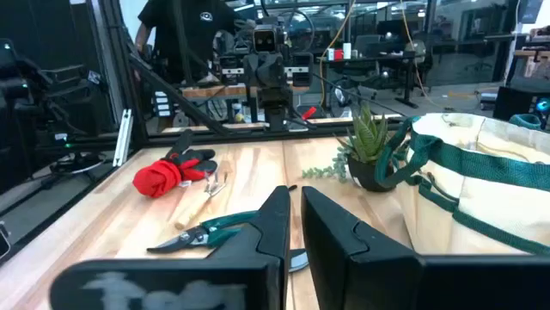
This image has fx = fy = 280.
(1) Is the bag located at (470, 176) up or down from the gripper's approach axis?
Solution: down
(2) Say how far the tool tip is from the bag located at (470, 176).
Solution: approximately 0.182 m
